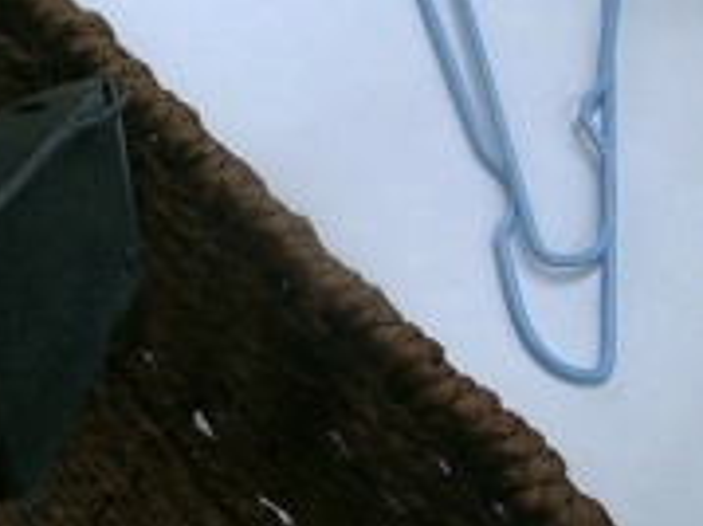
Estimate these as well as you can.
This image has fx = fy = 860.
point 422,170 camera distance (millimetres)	292
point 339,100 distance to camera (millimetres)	299
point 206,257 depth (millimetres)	151
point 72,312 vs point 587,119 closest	point 72,312
